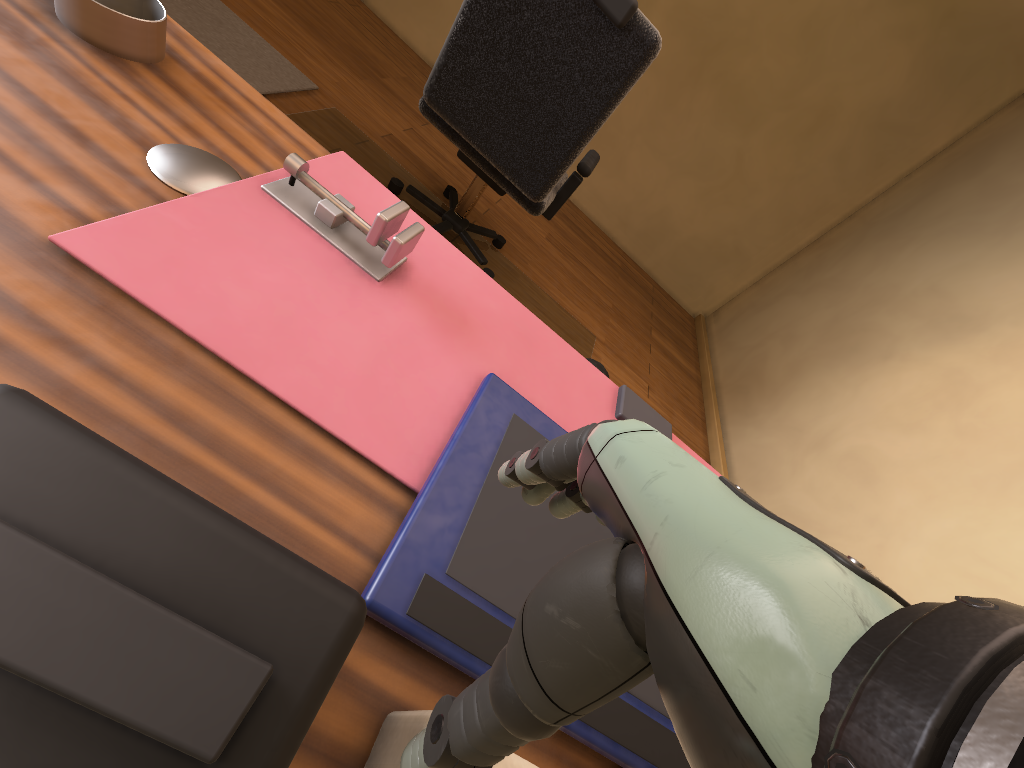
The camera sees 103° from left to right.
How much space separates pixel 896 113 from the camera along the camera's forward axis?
9.242 ft

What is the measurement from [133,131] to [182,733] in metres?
0.656

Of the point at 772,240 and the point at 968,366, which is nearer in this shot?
the point at 968,366

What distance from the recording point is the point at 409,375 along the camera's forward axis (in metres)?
0.551

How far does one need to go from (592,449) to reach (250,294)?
49.2cm

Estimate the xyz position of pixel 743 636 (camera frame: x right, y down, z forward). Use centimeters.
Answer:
(3.6, 3.9, 6.3)

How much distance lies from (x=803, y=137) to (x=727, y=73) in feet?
2.419

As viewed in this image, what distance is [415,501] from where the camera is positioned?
45.4 centimetres

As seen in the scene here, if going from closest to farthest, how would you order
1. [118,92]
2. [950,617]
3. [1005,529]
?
[950,617] → [118,92] → [1005,529]

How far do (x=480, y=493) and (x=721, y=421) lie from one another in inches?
112.10

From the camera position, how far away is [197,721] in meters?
0.187

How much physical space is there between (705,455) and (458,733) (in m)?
2.857

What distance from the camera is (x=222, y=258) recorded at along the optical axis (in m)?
0.478

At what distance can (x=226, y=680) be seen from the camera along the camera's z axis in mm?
199

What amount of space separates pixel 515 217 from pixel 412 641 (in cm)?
283.7

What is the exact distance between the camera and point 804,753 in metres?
0.052

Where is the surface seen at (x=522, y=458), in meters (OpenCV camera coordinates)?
(0.005, 0.035, 0.193)

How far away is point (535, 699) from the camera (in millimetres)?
96

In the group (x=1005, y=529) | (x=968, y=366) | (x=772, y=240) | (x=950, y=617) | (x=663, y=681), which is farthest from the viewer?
(x=772, y=240)

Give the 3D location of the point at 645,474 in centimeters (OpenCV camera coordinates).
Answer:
(3.4, 2.3, 10.4)

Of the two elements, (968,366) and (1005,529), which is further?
(968,366)

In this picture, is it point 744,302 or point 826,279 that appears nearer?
point 826,279

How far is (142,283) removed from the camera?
16.17 inches
